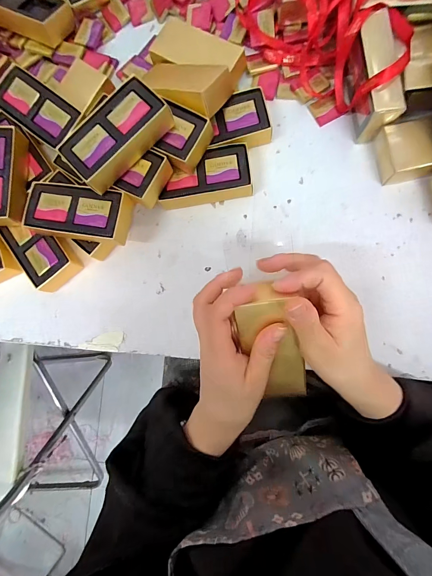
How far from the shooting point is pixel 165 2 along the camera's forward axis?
416mm

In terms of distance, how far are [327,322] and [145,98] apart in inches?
11.06

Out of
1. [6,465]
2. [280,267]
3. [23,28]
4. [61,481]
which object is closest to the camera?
[280,267]

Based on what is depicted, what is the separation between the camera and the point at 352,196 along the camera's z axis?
35.8 centimetres

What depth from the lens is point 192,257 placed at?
0.37 m

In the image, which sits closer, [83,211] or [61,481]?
[83,211]

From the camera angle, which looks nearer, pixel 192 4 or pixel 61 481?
pixel 192 4

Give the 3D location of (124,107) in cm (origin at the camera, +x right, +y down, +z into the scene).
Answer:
(-9.4, -18.5, 30.6)

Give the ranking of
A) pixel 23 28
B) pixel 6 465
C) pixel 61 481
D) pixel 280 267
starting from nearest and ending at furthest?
1. pixel 280 267
2. pixel 23 28
3. pixel 6 465
4. pixel 61 481

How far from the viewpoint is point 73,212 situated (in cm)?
33.5

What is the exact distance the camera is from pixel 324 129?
14.67 inches

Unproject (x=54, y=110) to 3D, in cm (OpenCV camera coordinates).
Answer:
(-19.2, -21.1, 35.4)

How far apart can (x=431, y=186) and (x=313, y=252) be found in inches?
5.79

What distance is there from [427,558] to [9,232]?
500 mm

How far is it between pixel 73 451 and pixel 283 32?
1368 millimetres

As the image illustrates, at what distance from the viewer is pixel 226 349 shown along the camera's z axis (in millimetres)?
235

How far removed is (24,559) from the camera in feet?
3.77

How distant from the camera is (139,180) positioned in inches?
12.96

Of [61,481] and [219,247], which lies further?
[61,481]

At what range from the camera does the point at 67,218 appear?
0.34 meters

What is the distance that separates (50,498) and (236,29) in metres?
1.56

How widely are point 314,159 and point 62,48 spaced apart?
0.39m

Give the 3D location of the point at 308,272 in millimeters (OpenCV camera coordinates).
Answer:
(70, -12, 224)
